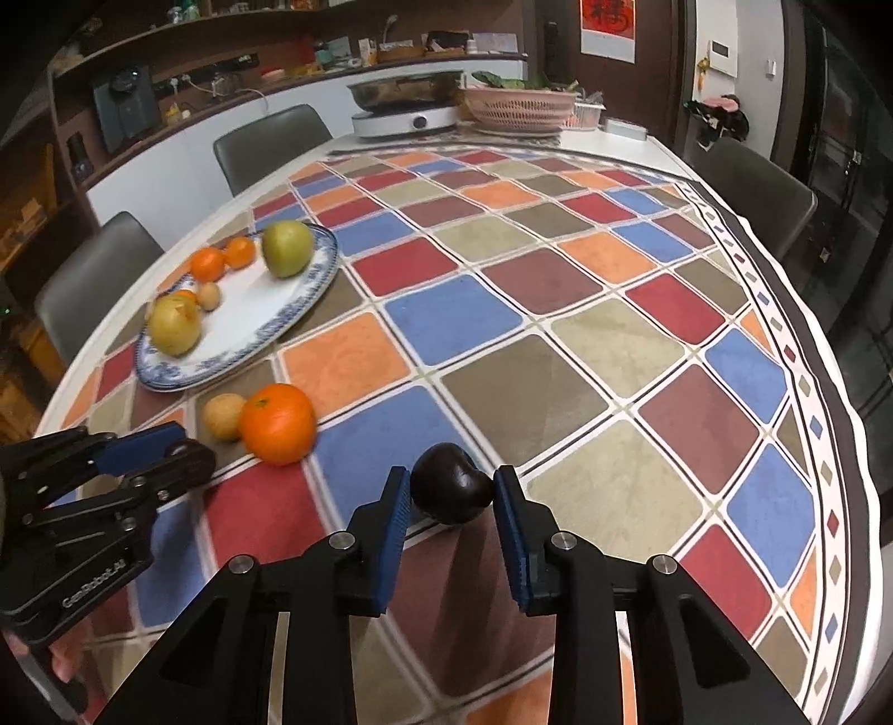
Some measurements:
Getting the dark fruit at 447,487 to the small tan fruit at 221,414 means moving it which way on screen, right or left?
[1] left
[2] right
[1] left
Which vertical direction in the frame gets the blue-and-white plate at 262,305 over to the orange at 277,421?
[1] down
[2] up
[1] down
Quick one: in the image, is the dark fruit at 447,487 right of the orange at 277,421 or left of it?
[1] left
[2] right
[2] right
